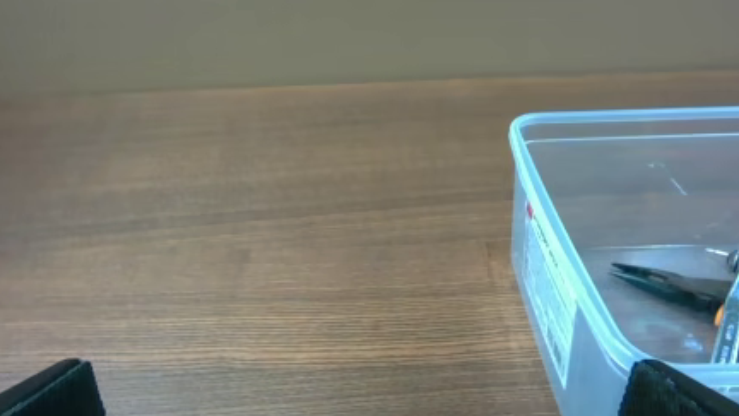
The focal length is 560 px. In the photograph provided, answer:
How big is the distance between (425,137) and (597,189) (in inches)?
7.69

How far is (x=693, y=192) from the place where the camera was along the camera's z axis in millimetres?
348

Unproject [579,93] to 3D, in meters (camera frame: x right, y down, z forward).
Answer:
(0.218, -0.119, 0.574)

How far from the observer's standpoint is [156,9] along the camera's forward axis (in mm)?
568

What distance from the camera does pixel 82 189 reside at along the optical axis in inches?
17.90

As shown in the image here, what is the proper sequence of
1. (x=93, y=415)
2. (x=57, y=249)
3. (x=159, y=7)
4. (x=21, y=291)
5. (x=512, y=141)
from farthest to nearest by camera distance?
(x=159, y=7), (x=57, y=249), (x=21, y=291), (x=512, y=141), (x=93, y=415)

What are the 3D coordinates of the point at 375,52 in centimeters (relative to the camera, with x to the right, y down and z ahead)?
(0.7, -17.0, 60.1)

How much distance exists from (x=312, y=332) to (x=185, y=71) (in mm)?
399

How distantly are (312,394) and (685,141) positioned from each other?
0.258 metres

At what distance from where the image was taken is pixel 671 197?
1.144 ft

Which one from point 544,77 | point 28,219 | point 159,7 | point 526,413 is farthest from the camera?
point 544,77

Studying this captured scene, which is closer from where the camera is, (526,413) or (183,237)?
(526,413)

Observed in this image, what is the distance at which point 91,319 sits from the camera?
33.7 centimetres

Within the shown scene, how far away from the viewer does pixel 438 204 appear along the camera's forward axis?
0.422m

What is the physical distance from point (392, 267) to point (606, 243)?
143 mm

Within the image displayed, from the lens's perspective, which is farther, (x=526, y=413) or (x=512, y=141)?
(x=512, y=141)

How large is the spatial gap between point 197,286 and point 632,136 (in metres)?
0.282

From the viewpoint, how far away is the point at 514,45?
0.601m

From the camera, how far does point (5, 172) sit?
1.580 ft

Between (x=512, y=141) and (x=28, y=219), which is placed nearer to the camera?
(x=512, y=141)

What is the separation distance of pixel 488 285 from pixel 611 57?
1.275ft

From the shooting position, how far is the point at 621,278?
1.137 feet

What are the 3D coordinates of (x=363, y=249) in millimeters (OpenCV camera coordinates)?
(-4, 28, 383)
